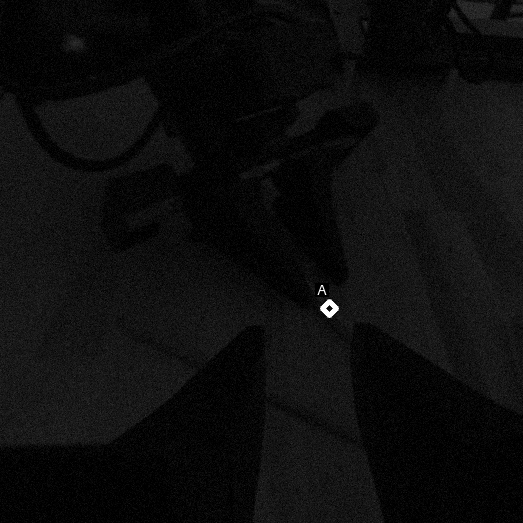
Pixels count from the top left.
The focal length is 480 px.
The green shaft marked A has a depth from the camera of 0.267 m.
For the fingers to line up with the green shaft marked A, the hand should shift 0.029 m to the right.
